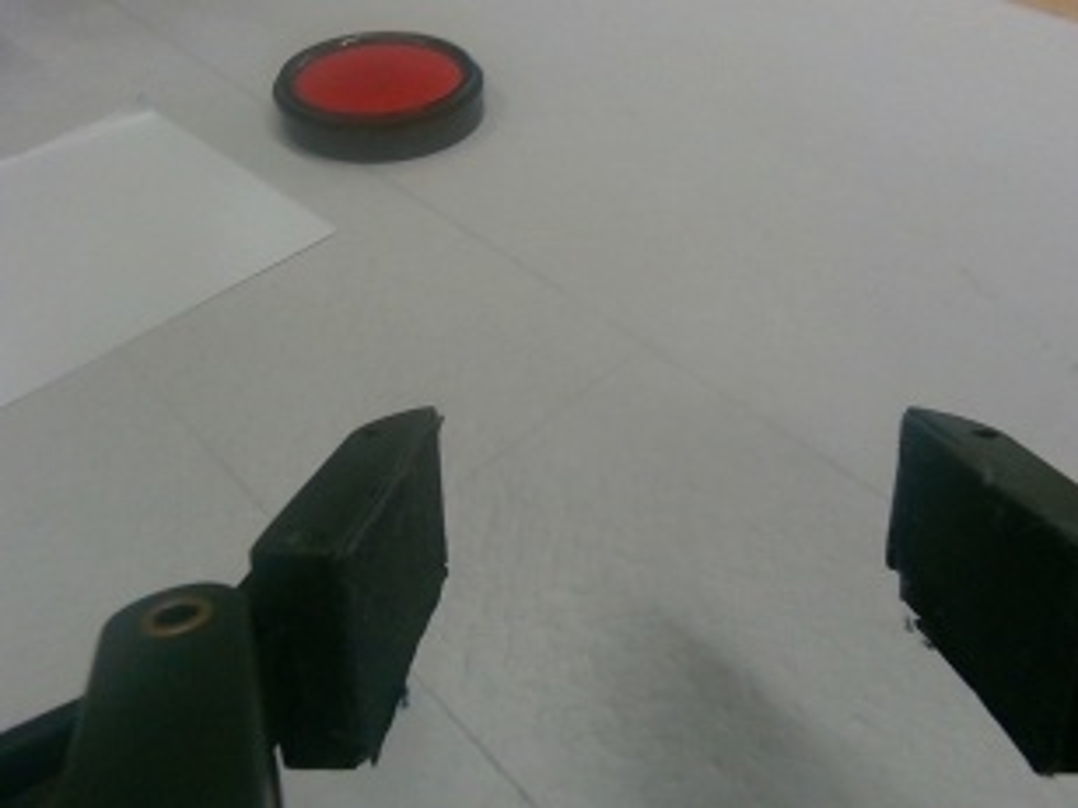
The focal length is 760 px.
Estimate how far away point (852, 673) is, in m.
0.135
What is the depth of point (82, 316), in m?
0.191
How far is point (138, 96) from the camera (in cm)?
26.6
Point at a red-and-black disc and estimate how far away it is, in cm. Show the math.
Pixel: (376, 96)
Edge pixels: (274, 96), (481, 96)
Span in the image = 481 − 274 = 207 px
True span ≈ 6.6 cm
Distance from the camera = focal length × true span ÷ span in the image = 760 × 6.6 ÷ 207 = 24.2 cm
